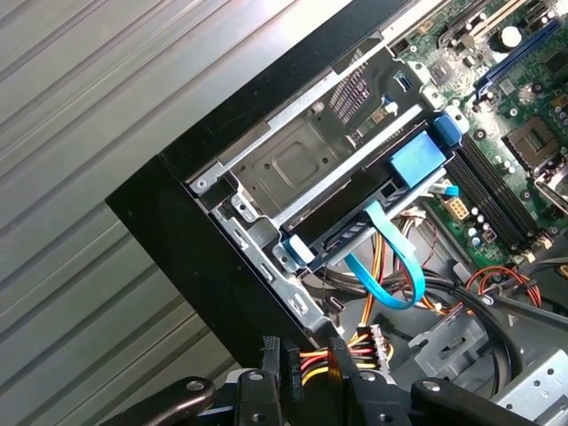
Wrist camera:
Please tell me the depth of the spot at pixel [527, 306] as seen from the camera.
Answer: It's roughly 28.3 centimetres from the lens.
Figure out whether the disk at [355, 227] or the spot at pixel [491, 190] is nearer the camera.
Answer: Should be the disk at [355, 227].
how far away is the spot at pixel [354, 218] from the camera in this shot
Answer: Close to 19.9 centimetres.
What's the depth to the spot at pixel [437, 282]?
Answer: The spot at pixel [437, 282] sits about 30.6 centimetres away.
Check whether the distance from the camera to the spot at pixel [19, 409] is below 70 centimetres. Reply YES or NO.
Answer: YES
